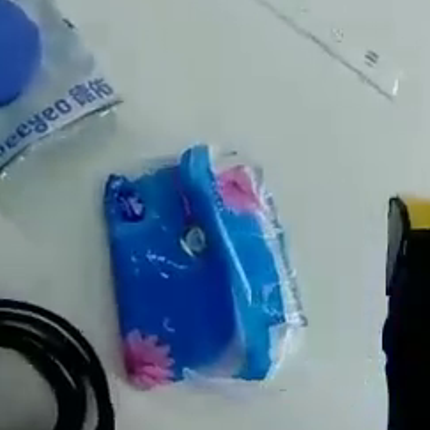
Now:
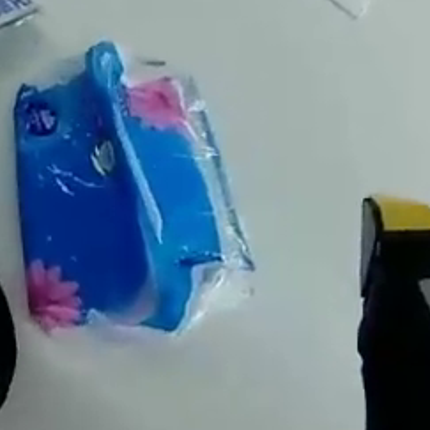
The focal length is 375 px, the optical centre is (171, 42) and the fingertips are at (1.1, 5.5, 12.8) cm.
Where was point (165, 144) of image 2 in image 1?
[242, 226]
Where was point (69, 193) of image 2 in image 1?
[164, 275]
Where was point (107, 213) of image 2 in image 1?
[197, 287]
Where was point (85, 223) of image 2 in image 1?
[178, 297]
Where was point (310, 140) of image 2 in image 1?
[353, 214]
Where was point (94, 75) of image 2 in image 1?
[189, 173]
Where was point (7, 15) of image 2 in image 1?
[91, 104]
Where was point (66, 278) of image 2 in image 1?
[160, 343]
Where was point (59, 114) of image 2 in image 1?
[146, 201]
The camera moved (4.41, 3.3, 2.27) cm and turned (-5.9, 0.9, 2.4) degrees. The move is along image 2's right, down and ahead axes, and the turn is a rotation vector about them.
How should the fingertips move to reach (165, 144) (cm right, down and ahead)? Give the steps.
Same point in image 1: (242, 226)
Lens distortion: too large to triangulate
Estimated depth ≈ 17.1 cm
Right of the camera ≈ -0.3 cm
Down from the camera ≈ 4.8 cm
Offset = (right, down, depth) − fingertips = (-0.3, 4.8, 17.1) − (1.1, 5.5, 12.8) = (-1.4, -0.7, 4.3) cm
Would the fingertips close on that exact spot? no
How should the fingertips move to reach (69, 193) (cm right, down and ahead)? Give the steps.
Same point in image 1: (164, 275)
Lens distortion: too large to triangulate
Estimated depth ≈ 15.6 cm
Right of the camera ≈ -4.6 cm
Down from the camera ≈ 6.9 cm
Offset = (right, down, depth) − fingertips = (-4.6, 6.9, 15.6) − (1.1, 5.5, 12.8) = (-5.7, 1.4, 2.8) cm
Would the fingertips close on that exact spot? no
